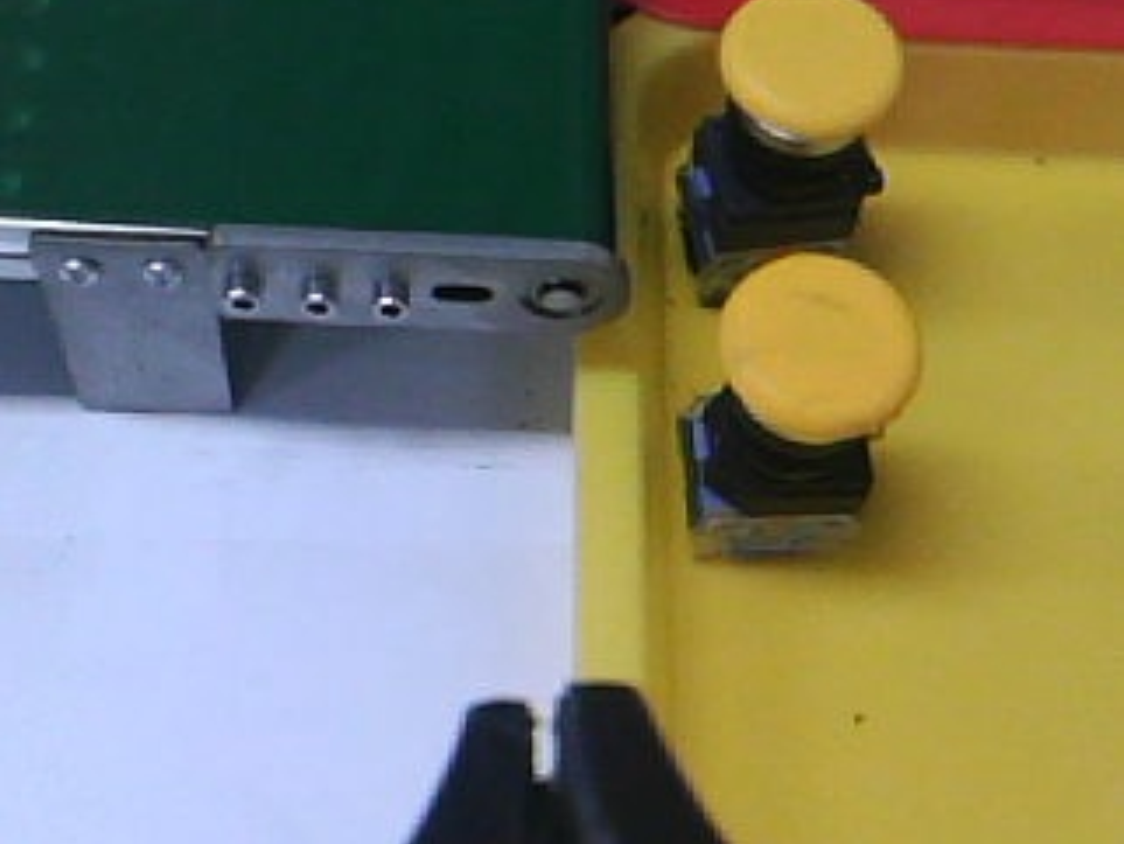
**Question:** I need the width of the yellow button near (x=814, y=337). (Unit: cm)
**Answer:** I'd put it at 3.6 centimeters.

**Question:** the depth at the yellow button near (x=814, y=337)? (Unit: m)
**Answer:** I'd say 0.314 meters.

